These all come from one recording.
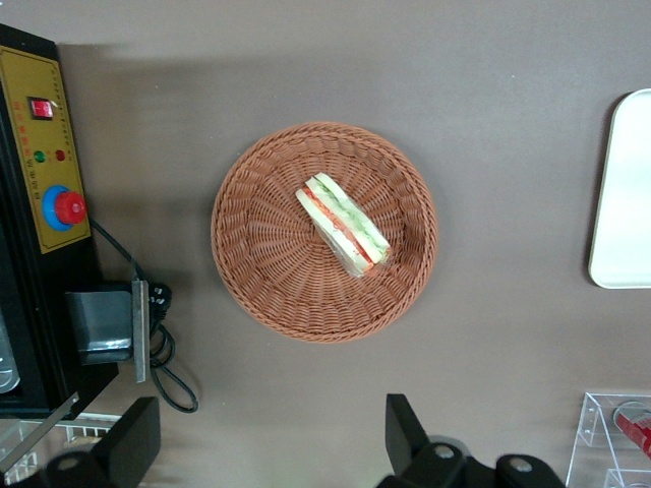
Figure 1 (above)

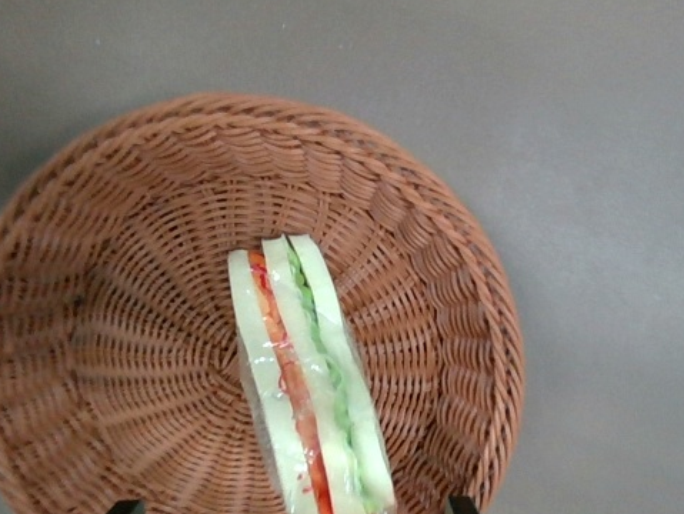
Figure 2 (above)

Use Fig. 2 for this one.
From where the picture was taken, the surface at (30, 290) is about 12 inches away.
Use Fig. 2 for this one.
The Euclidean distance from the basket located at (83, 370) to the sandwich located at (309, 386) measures 7 inches.
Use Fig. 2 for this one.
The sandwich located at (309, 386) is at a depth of 9 inches.
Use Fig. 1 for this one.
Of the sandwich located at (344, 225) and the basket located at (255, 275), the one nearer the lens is the sandwich.
